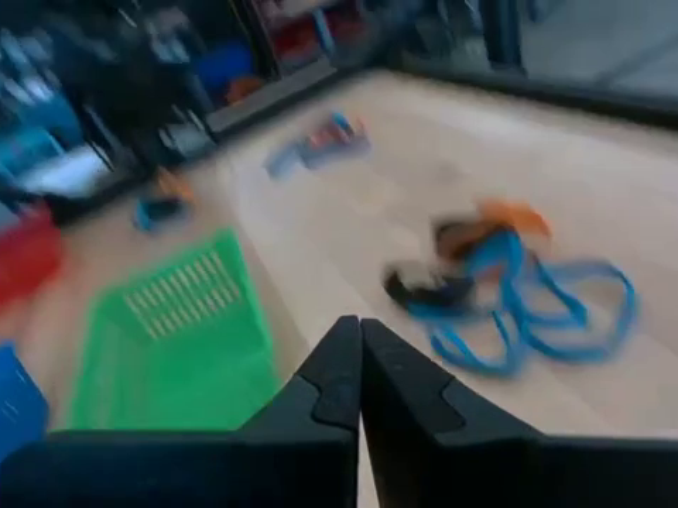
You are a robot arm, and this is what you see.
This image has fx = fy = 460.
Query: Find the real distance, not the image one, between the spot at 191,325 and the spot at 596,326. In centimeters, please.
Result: 26.5
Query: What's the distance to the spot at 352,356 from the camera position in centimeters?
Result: 8.2
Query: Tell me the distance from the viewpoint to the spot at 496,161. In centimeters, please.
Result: 38.6
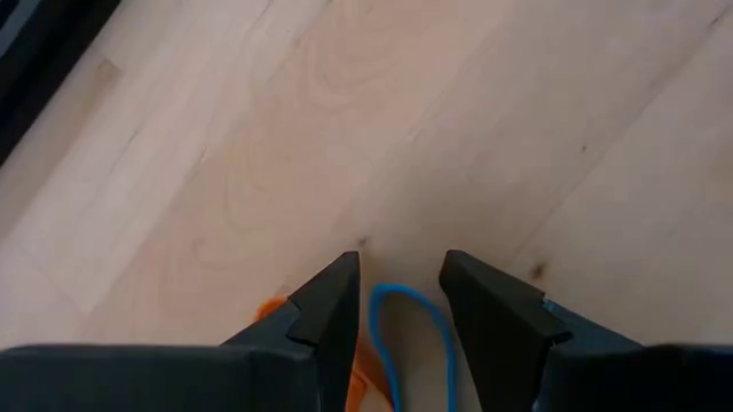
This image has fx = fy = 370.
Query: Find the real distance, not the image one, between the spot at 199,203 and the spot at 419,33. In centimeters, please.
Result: 8.6
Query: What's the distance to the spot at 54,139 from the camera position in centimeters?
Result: 13.0
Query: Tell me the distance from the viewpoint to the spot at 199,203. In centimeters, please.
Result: 11.9
